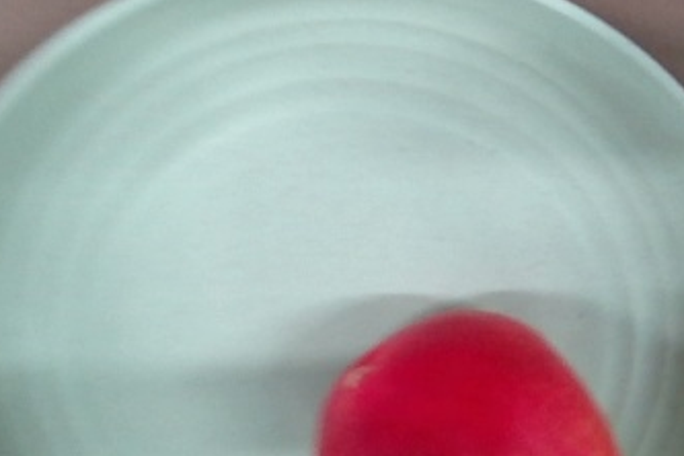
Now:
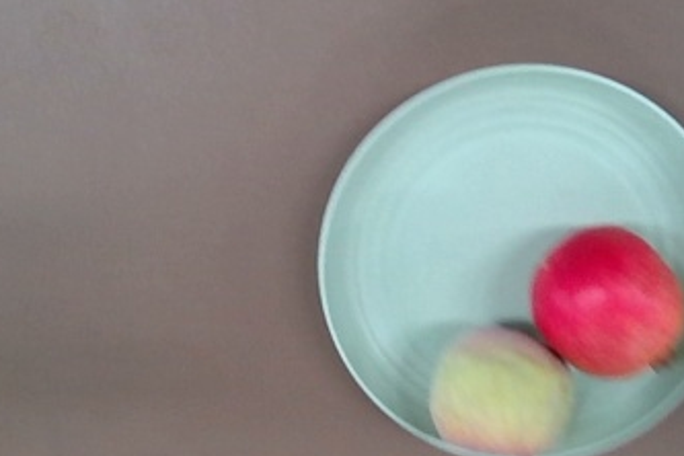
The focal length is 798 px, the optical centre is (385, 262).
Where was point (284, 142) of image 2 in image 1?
out of view
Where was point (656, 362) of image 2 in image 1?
out of view
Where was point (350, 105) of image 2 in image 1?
out of view
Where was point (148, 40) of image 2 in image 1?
out of view
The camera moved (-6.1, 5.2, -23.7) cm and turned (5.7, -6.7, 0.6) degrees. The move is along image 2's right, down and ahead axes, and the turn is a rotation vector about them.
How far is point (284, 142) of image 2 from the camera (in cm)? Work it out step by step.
Same point in image 1: out of view, so can't triangulate
Depth: about 45.6 cm
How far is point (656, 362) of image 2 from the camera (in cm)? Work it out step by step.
Same point in image 1: out of view, so can't triangulate
Depth: about 40.7 cm
